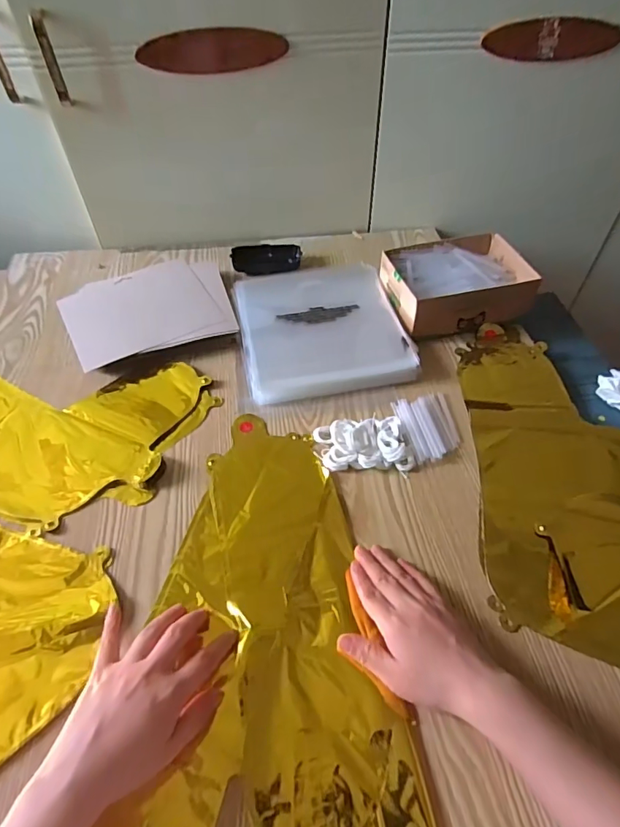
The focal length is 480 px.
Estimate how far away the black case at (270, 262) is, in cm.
76.2
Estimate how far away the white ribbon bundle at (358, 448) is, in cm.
52.7
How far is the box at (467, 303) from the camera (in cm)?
66.7
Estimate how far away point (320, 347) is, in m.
0.640
